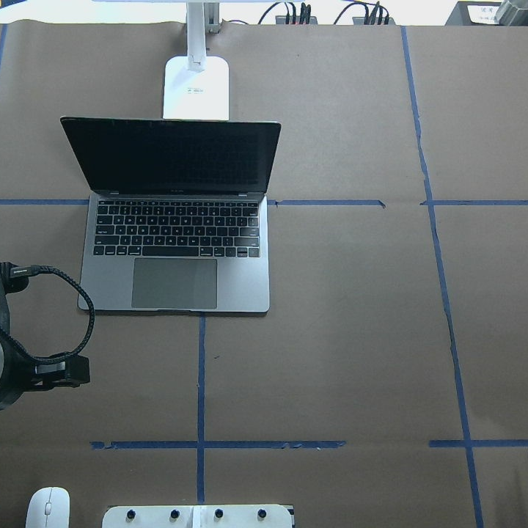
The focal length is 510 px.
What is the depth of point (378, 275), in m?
0.855
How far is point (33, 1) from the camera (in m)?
1.196
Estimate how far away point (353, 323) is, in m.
0.824
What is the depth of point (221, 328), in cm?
81.9
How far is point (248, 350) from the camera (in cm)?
80.7
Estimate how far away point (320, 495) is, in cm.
73.3
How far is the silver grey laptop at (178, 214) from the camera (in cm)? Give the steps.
Edge pixels: (87, 214), (268, 214)
True size ≈ 31.3 cm
Size in the image = 268 − 87 = 181 px
Distance = focal length × true size ÷ size in the image = 510 × 31.3 ÷ 181 = 88.2 cm
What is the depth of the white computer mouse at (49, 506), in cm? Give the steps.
Edge pixels: (28, 506), (70, 506)
True size ≈ 5.7 cm
Size in the image = 70 − 28 = 42 px
Distance = focal length × true size ÷ size in the image = 510 × 5.7 ÷ 42 = 69.2 cm
